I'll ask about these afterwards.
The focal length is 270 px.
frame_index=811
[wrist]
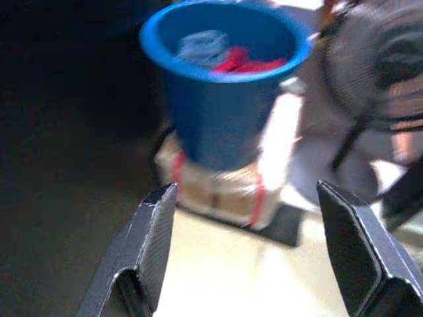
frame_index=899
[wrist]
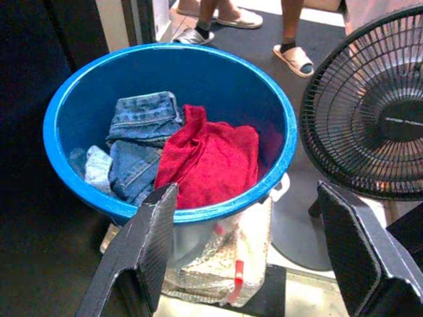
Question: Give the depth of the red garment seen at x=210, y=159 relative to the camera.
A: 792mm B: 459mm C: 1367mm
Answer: B

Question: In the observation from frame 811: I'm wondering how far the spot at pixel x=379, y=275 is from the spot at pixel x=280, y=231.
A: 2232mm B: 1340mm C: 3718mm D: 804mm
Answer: D

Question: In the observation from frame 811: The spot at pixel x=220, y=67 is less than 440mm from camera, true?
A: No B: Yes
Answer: A

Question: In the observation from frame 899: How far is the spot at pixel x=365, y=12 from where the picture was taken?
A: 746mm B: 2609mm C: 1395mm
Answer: C

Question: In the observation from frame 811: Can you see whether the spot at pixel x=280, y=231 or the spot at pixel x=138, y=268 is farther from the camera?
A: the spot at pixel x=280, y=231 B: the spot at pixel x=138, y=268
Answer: A

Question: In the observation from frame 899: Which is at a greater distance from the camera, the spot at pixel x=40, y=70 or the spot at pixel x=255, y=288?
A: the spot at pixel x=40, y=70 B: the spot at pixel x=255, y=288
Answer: B

